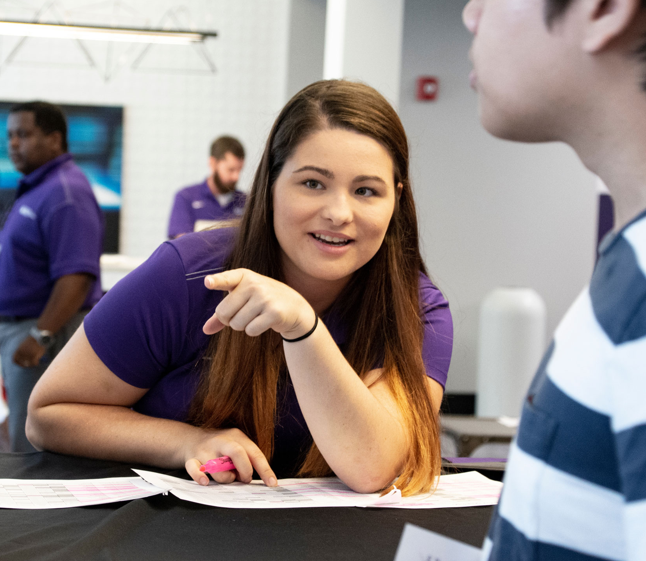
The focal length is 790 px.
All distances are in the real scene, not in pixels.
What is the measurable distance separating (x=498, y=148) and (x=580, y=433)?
5722 mm

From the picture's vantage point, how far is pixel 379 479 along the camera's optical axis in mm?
1193

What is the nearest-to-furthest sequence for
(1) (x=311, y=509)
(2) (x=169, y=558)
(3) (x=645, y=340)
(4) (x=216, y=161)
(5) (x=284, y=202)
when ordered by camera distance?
(3) (x=645, y=340)
(2) (x=169, y=558)
(1) (x=311, y=509)
(5) (x=284, y=202)
(4) (x=216, y=161)

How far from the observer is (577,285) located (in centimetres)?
615

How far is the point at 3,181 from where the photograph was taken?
20.8 ft

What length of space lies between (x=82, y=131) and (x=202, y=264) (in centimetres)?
552

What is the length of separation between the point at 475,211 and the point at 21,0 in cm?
401

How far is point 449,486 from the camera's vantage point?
126cm

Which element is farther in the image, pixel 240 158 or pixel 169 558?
pixel 240 158

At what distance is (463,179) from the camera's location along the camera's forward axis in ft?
19.7

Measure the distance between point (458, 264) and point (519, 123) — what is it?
555cm

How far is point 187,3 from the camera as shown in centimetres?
676

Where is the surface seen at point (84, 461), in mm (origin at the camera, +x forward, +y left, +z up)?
(1283, 385, -291)

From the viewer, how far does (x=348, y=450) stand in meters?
1.18

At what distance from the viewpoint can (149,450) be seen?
128cm

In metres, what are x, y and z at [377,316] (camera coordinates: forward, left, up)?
(1.43, -0.10, -0.07)

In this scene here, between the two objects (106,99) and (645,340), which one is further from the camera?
(106,99)

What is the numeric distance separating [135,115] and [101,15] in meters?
0.87

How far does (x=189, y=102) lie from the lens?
6701 mm

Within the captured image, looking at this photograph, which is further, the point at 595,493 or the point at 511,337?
the point at 511,337

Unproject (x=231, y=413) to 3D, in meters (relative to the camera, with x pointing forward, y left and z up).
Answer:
(1.35, 0.15, -0.22)

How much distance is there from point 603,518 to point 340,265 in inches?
35.9

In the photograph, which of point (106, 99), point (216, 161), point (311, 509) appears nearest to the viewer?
point (311, 509)
